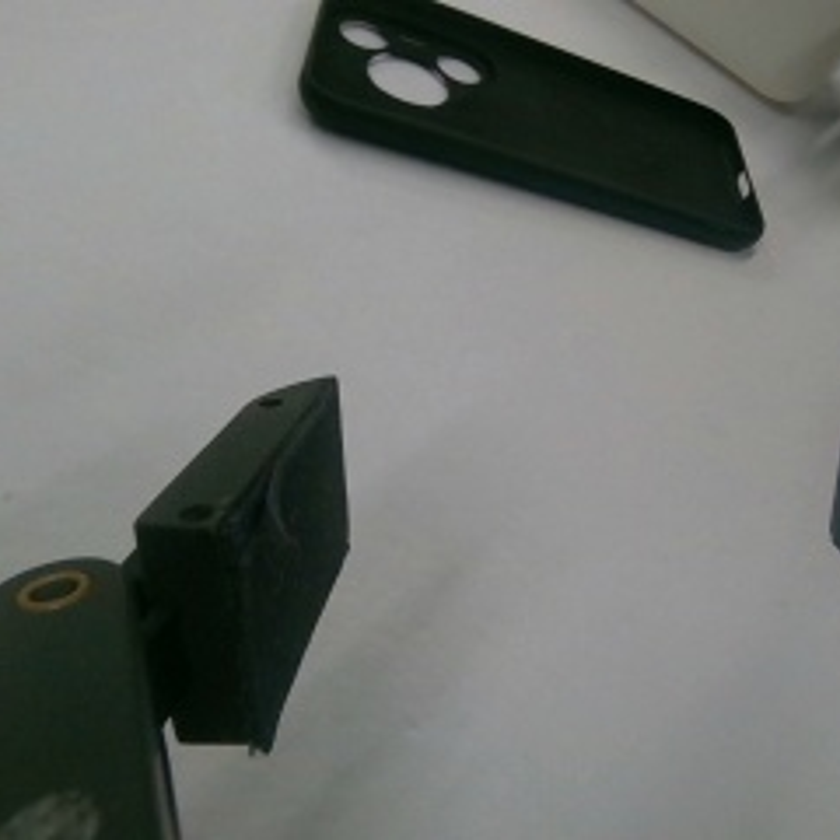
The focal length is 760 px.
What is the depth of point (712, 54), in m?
0.351
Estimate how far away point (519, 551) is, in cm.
17.7
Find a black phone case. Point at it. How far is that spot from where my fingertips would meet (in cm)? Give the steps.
Where the fingertips would meet: at (582, 433), depth: about 11.2 cm
Black phone case: at (558, 127), depth: about 27.7 cm
Forward = object depth - fingertip depth = 27.7 - 11.2 = 16.5 cm
Right of the fingertips: about 0.6 cm
Down from the fingertips: about -10.9 cm
Total distance = sqrt(forward^2 + right^2 + down^2) = sqrt(16.5^2 + 0.6^2 + (-10.9)^2) = 19.8 cm
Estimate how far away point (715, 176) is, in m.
0.294
